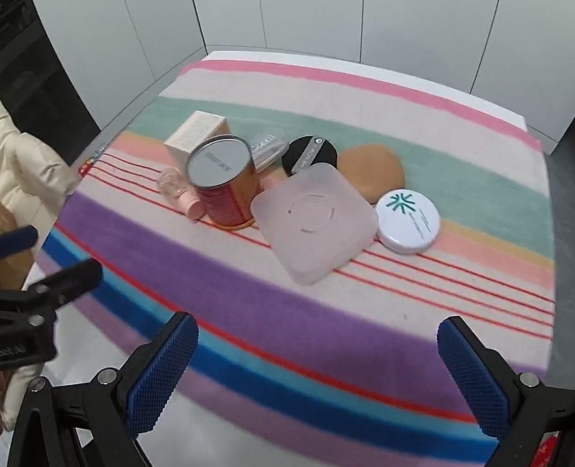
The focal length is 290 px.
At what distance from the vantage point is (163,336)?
0.090 metres

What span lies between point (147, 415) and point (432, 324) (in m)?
0.195

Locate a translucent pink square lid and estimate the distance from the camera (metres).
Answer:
[315, 222], 0.218 metres

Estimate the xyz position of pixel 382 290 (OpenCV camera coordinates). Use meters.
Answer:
(0.072, 0.044, 0.209)

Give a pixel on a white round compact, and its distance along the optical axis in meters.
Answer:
[408,221], 0.217 meters

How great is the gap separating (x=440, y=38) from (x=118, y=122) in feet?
4.598

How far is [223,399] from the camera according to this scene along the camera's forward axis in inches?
7.21

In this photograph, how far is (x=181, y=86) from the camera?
39.5cm

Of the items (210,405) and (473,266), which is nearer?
(210,405)

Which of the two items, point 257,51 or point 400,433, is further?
point 257,51

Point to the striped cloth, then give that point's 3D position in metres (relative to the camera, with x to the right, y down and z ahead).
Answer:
(315, 294), at (0.020, 0.047, 0.214)

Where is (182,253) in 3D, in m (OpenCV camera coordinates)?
(-0.094, 0.018, 0.246)

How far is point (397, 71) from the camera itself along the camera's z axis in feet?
3.174

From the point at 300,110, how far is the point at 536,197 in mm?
296

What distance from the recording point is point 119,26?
2.757 ft

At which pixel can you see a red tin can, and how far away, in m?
[223, 182], 0.203 m

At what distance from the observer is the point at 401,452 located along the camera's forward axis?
0.146 meters

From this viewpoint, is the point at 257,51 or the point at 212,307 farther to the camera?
the point at 257,51

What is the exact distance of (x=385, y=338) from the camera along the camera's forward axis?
7.50 inches

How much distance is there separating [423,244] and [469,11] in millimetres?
966

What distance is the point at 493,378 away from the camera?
2.31 inches
